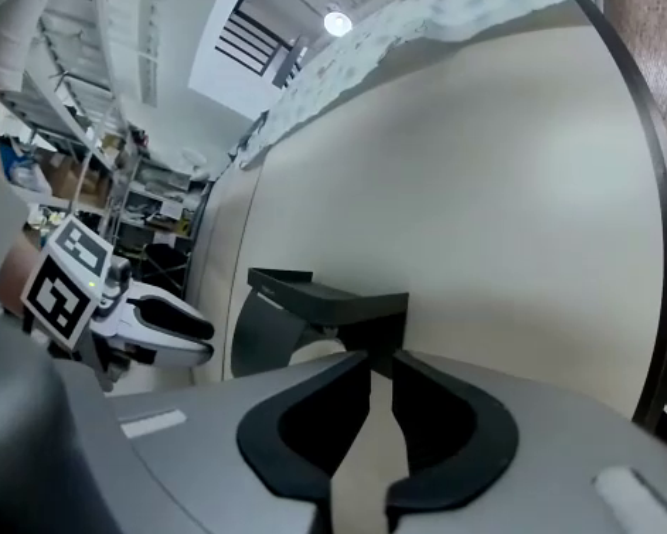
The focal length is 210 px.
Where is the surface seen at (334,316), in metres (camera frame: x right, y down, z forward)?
(0.001, 0.036, 0.154)

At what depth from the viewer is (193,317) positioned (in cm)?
24.0

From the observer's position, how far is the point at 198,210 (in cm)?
206.9

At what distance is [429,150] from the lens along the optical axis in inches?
8.20

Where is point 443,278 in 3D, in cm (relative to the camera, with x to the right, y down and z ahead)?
(10.2, 1.2, 18.1)

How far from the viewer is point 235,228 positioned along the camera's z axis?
2.708 feet

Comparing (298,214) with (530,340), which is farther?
(298,214)

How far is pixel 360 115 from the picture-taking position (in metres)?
0.324

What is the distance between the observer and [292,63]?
2357 mm

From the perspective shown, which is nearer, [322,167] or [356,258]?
[356,258]

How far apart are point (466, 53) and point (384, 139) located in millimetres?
181

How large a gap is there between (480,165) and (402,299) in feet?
0.513

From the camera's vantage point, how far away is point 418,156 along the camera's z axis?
22.0 centimetres

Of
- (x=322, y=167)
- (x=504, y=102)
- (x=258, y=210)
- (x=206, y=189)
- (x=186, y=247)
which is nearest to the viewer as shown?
(x=504, y=102)

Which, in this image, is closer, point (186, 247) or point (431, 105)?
point (431, 105)

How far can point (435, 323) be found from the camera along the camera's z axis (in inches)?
7.19

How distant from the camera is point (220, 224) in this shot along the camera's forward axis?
116.7cm

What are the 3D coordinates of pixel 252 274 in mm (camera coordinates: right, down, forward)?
(-89, 9, 237)

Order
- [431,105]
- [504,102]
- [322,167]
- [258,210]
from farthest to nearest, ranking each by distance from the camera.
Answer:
[258,210] > [322,167] > [431,105] > [504,102]

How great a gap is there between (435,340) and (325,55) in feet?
2.929

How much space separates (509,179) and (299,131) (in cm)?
54.9

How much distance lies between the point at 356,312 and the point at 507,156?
19.8 centimetres

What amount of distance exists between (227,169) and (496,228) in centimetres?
190.6
